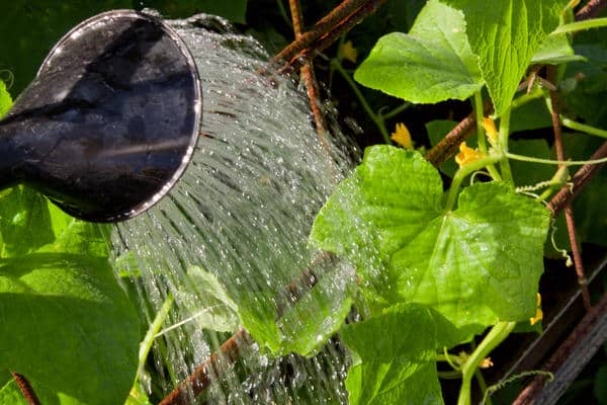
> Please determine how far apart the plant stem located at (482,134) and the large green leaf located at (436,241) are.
95 millimetres or so.
